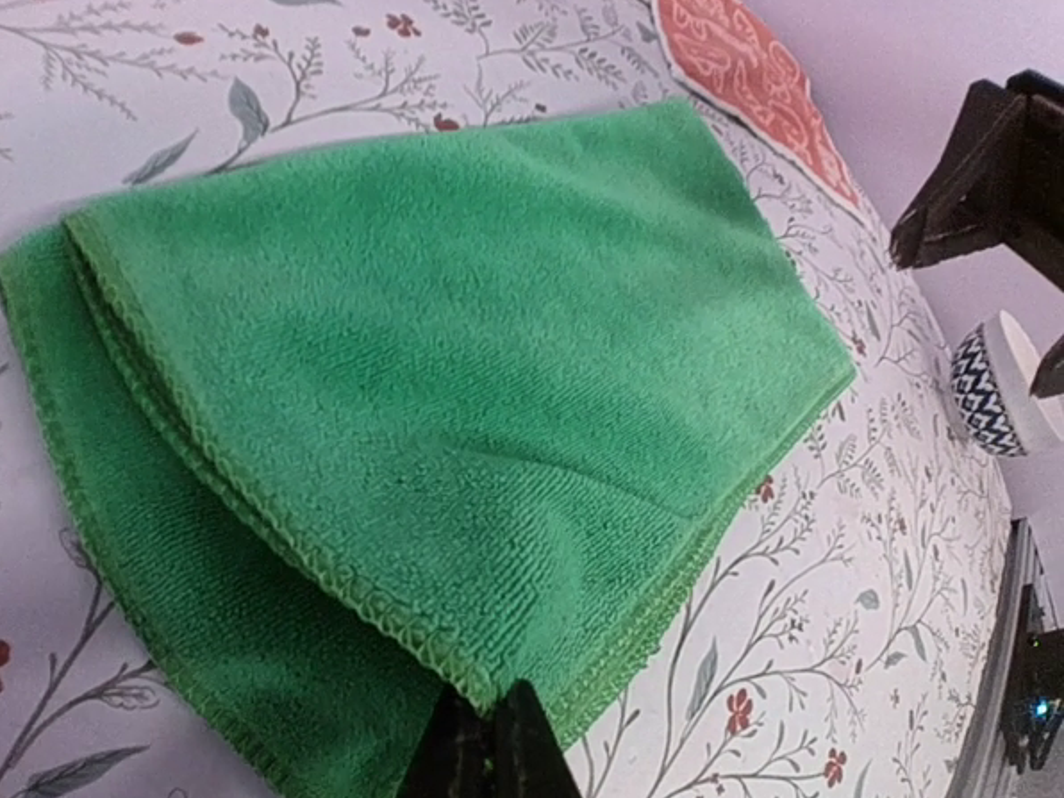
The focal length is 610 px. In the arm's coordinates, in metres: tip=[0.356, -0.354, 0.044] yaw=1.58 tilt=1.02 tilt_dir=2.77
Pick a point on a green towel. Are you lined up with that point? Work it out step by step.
Green towel: pixel (411, 413)
Where the gripper would land, going straight down: (430, 699)
Offset right in the picture: about -0.007 m
Offset up in the picture: about 0.061 m
Picture right, in the arm's axes = (cos(yaw), sin(yaw)) = (cos(1.58), sin(1.58)) = (-0.009, 1.000)
Picture up, in the arm's axes = (-sin(yaw), cos(yaw)) = (-1.000, -0.009)
Move = offset right * picture right + offset up * picture up = -0.007 * (-0.009, 1.000) + 0.061 * (-1.000, -0.009) = (-0.061, -0.008) m
Target = tip + move = (0.356, -0.354) + (-0.061, -0.008) = (0.295, -0.362) m
Length of the move = sqrt((-0.061)^2 + (-0.008)^2) = 0.062 m
Lined up (within 0.02 m)? 0.062 >= 0.02, so no
